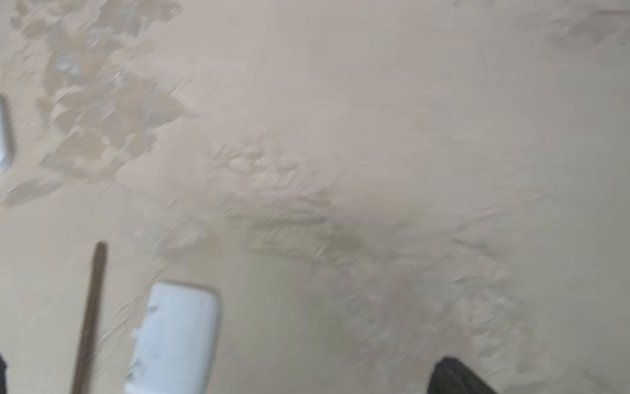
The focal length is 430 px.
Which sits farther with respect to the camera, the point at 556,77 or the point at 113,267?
the point at 556,77

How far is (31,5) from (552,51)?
365 mm

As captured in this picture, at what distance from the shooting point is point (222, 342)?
0.698 ft

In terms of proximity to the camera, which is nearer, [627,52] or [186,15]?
[186,15]

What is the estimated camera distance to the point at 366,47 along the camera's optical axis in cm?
29.7

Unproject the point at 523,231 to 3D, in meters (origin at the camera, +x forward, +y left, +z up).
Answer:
(0.259, -0.104, -0.015)

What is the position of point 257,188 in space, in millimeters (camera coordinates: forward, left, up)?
(246, 34, 5)

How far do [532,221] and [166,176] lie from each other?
19.8 centimetres

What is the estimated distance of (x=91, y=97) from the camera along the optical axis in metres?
0.254

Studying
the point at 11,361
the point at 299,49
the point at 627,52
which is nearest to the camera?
the point at 11,361

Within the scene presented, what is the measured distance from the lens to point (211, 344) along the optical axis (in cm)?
20.9

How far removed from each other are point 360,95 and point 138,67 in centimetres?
14.6

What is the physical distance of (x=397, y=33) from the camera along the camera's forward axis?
30.5cm

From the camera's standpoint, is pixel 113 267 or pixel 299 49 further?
pixel 299 49

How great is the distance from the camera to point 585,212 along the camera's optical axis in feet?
0.881

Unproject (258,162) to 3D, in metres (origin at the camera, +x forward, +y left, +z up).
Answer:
(0.253, 0.034, 0.019)

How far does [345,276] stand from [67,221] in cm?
15.3

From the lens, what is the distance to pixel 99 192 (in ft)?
0.759

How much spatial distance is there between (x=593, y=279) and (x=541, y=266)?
0.93 inches

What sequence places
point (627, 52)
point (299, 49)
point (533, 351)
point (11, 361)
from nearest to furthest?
point (11, 361) < point (533, 351) < point (299, 49) < point (627, 52)

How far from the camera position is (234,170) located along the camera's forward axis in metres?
0.249

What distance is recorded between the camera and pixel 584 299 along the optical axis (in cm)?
24.9

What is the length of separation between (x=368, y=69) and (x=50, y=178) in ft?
0.684
